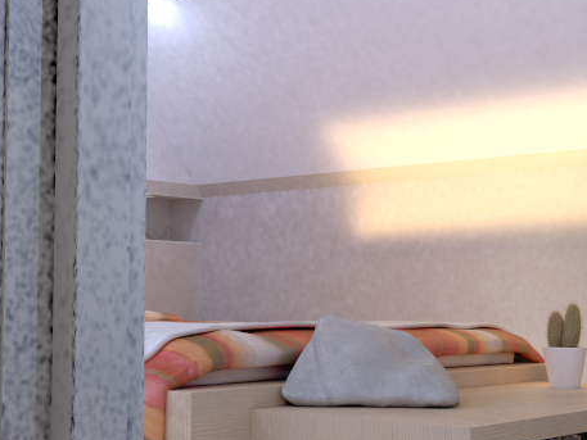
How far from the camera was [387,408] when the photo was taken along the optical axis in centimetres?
293

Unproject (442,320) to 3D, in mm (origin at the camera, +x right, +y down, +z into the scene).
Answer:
(773, 520, 5931)

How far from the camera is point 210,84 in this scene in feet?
20.9

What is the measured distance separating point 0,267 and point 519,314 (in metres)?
4.78

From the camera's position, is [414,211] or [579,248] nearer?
[579,248]

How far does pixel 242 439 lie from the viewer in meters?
2.86

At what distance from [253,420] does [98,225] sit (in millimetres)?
1815

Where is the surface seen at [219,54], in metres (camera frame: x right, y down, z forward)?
(-0.41, -0.90, 6.18)

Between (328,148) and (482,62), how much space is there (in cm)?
119

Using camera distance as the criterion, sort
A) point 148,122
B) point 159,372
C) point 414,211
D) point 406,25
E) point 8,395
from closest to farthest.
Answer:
point 8,395 < point 159,372 < point 406,25 < point 414,211 < point 148,122

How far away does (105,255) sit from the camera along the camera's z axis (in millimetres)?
1145

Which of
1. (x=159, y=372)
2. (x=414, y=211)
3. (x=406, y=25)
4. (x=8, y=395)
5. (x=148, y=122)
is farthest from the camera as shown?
(x=148, y=122)

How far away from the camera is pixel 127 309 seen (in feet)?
3.82

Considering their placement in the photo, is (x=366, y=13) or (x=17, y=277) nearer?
(x=17, y=277)

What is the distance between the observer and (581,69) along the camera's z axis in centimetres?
512

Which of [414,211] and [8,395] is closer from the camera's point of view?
[8,395]

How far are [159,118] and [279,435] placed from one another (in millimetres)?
4202

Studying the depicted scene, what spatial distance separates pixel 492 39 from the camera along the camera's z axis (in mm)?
5236

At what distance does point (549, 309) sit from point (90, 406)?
15.3ft

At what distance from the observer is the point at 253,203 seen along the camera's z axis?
6.83 metres

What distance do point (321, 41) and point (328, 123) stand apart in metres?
0.54

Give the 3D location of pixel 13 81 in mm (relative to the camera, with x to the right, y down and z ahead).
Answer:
(-274, -136, 1109)

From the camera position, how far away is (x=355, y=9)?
5512mm
